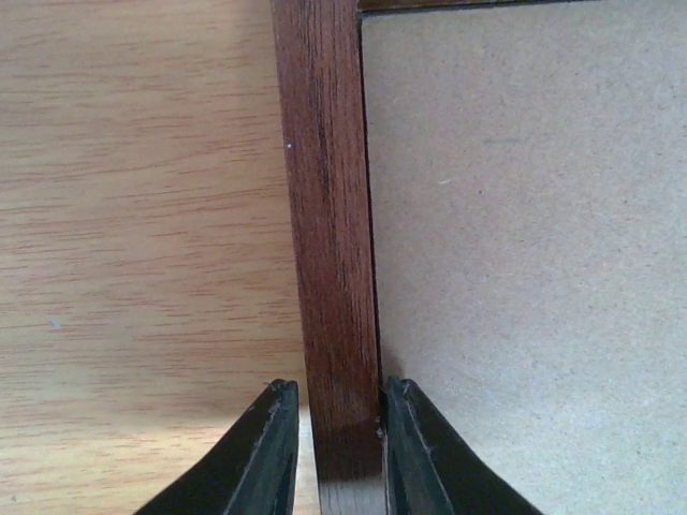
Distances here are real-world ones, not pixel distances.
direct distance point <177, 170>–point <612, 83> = 96 mm
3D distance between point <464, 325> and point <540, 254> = 24 mm
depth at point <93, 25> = 86 mm
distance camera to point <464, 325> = 100 mm
